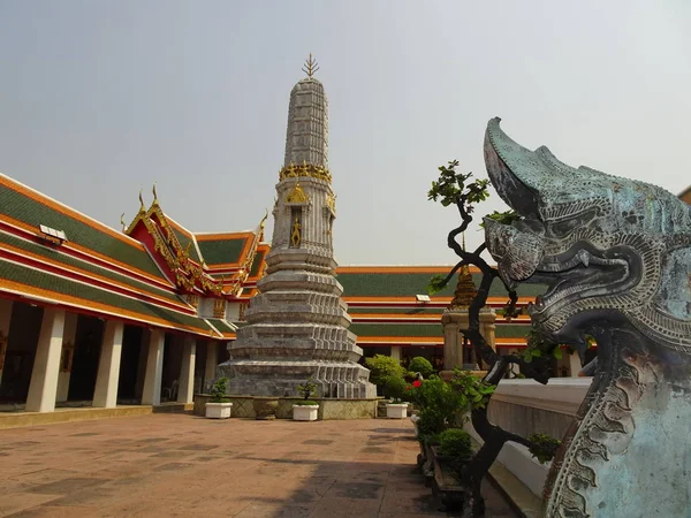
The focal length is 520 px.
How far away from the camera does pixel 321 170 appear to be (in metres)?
21.4

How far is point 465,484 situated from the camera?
398cm

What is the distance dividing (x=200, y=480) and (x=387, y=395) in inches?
669

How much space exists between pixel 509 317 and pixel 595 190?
8.71ft

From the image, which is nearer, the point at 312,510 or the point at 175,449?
the point at 312,510

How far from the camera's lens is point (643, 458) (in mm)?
1877

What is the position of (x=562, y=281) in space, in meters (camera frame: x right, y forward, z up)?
(0.88, 2.10, -0.09)

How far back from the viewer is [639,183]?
2.13m

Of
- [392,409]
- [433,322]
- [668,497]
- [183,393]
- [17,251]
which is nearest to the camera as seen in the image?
[668,497]

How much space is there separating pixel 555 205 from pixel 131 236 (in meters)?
26.8

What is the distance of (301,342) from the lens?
59.9 feet

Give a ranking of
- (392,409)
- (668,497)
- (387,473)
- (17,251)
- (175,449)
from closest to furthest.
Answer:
(668,497) < (387,473) < (175,449) < (17,251) < (392,409)

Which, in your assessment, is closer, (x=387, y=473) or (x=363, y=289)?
(x=387, y=473)

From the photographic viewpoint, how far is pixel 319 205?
21.0 meters

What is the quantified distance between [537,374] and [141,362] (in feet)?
83.1

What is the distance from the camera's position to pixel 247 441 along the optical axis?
1025cm

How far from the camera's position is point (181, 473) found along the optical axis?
21.2 feet

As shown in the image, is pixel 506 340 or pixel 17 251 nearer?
pixel 17 251

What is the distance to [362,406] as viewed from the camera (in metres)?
17.5

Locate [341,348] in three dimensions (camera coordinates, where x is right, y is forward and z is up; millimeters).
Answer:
(-150, 19172, -3322)

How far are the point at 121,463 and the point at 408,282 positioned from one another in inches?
1057

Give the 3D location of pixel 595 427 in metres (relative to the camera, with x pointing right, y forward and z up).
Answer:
(0.94, 1.93, -0.63)

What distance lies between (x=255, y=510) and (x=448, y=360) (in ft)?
47.3
